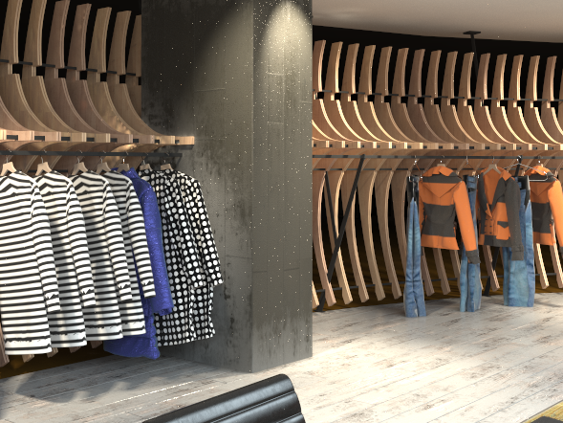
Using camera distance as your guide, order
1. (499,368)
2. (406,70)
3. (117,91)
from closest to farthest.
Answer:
(499,368) < (117,91) < (406,70)

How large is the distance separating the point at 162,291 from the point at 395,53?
7235 mm

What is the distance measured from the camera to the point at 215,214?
5772 mm

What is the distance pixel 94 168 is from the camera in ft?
19.6

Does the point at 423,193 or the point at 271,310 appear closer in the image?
the point at 271,310

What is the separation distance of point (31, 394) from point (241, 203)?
5.70 ft

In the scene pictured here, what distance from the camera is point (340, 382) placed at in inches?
212

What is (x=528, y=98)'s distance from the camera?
356 inches

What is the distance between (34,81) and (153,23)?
959mm

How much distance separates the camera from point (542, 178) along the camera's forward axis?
8208 millimetres

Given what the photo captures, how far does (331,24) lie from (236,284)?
376cm

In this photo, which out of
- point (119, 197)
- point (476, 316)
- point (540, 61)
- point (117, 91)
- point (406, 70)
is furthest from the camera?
point (406, 70)

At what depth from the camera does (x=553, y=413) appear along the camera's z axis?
2114 mm

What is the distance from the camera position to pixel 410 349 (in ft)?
20.7

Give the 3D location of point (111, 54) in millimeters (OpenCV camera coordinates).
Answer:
(-1295, -1196, 6382)

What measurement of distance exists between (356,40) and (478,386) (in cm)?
607

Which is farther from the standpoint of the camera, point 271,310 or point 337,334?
point 337,334

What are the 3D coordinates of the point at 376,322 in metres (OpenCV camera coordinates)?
(0.81, 0.95, 7.37)

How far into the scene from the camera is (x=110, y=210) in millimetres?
5066

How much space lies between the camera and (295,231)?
19.4ft

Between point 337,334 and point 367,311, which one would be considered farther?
point 367,311

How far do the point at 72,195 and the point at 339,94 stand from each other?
14074 millimetres

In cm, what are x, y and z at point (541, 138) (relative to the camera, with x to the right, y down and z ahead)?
(272, -77, 883)
